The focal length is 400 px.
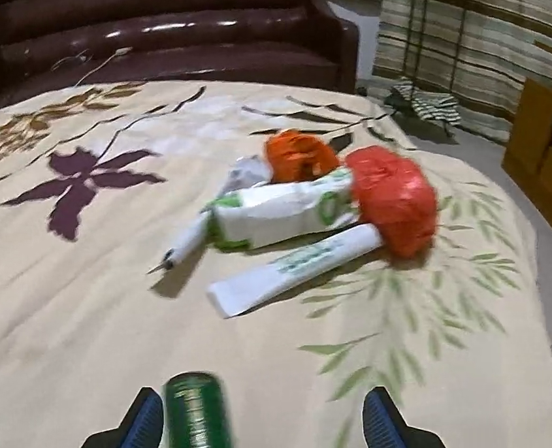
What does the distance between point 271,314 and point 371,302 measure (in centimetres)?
5.0

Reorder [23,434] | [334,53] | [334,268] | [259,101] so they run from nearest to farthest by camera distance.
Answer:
[23,434] < [334,268] < [259,101] < [334,53]

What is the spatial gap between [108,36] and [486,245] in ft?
6.957

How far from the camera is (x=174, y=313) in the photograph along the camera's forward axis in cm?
18.4

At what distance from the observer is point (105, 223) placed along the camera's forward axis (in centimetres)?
24.0

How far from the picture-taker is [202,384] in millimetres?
130

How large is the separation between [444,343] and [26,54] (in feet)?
7.488

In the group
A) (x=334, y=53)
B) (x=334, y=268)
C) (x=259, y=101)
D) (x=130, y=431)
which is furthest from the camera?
(x=334, y=53)

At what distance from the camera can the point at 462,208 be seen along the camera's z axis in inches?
10.65

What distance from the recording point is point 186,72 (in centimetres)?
160.7

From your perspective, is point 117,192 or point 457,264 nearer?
point 457,264

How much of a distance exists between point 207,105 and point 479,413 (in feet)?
1.380

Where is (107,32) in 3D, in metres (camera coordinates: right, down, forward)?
(-0.854, -1.044, 1.821)

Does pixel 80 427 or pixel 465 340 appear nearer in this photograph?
pixel 80 427

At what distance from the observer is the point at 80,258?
0.213 meters

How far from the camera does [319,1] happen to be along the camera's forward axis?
1.995 metres

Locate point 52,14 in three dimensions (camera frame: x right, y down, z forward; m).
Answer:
(-1.157, -1.191, 1.715)

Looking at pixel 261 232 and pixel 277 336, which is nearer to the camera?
pixel 277 336

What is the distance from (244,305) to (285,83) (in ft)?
5.735

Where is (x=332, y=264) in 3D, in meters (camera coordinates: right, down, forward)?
(0.029, 0.021, 0.205)

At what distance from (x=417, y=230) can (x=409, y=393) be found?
0.302ft

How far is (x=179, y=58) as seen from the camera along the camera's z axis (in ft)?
5.780

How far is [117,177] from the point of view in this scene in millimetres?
286
